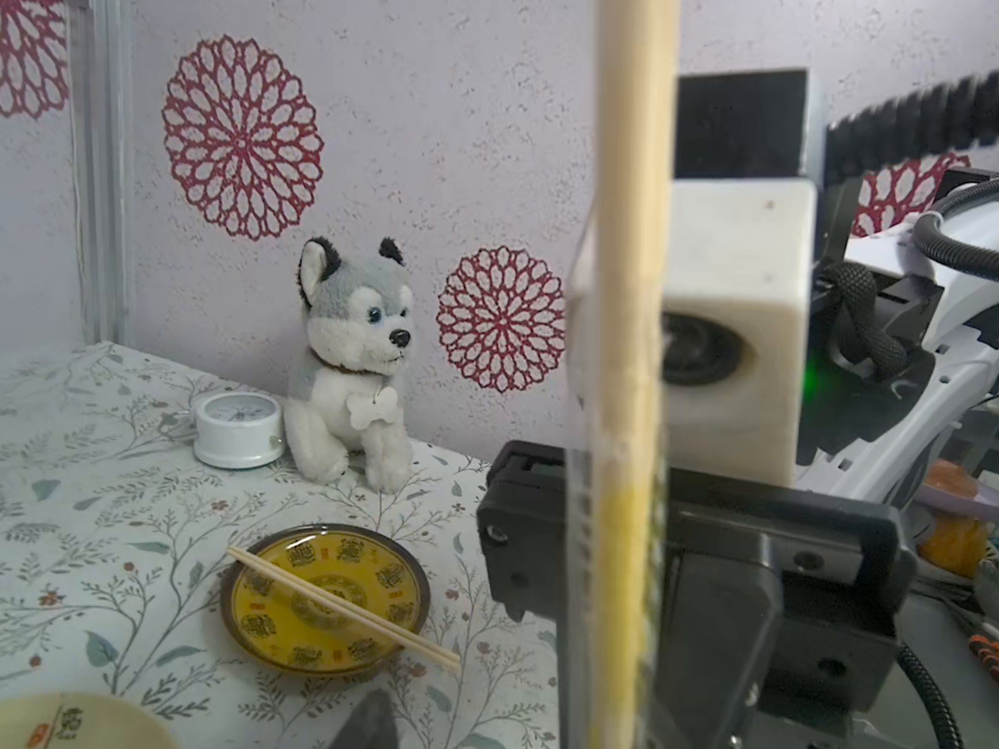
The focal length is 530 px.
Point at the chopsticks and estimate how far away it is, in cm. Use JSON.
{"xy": [342, 608], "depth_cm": 39.7}
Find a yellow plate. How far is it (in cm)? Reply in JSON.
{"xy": [255, 601], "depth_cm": 40.6}
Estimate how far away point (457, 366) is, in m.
0.71
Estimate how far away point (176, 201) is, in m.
0.71
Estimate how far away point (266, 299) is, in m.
0.73
